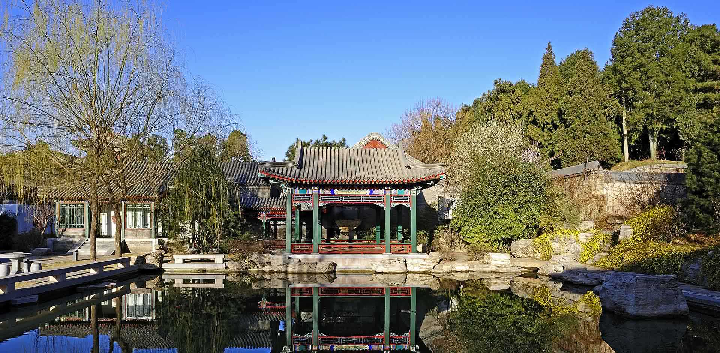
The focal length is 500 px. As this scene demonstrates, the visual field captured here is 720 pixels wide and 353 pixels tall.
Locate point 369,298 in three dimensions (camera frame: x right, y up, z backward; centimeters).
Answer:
(19, -256, -1043)

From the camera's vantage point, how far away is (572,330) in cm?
764

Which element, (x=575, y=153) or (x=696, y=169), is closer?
(x=696, y=169)

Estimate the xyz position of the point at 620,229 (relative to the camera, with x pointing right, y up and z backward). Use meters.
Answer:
(7.40, -1.50, -14.11)

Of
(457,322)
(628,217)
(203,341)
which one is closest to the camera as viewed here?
(203,341)

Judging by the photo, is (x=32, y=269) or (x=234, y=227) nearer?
(x=32, y=269)

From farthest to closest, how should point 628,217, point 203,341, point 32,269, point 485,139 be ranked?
point 485,139 → point 628,217 → point 32,269 → point 203,341

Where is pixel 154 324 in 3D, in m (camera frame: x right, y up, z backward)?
(-3.36, -2.41, -8.12)

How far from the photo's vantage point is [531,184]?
53.6 feet

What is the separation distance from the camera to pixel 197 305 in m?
9.62

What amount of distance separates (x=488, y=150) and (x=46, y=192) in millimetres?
15730

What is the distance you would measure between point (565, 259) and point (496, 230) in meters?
2.60

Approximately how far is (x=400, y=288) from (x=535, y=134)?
744 inches

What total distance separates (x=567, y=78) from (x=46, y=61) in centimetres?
2857

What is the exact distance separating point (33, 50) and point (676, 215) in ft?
52.2

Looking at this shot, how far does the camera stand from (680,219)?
12.5m

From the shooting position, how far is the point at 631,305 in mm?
8641

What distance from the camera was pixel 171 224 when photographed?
1538 centimetres

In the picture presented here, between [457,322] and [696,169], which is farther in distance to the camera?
[696,169]

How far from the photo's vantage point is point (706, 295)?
890 centimetres

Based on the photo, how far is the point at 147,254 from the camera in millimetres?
15836

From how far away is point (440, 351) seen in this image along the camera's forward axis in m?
6.71

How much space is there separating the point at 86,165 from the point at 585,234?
44.9 feet
